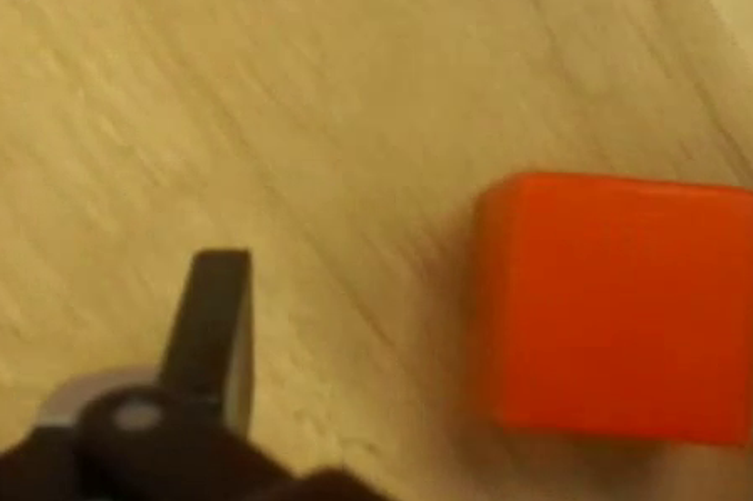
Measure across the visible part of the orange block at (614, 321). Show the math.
True size ≈ 3.1 cm
Endpoints: (607, 434), (625, 180)
Apparent size = √((625 − 607)² + (434 − 180)²) = 255 px
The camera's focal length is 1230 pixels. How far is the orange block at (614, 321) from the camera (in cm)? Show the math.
Distance from the camera = focal length × true size ÷ apparent size = 1230 × 3.1 ÷ 255 = 15.0 cm
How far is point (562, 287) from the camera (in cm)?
15.3
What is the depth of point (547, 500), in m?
0.178
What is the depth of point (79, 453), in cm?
11.1
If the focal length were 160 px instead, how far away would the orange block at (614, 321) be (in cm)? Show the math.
Distance from the camera = focal length × true size ÷ apparent size = 160 × 3.1 ÷ 255 = 1.9 cm
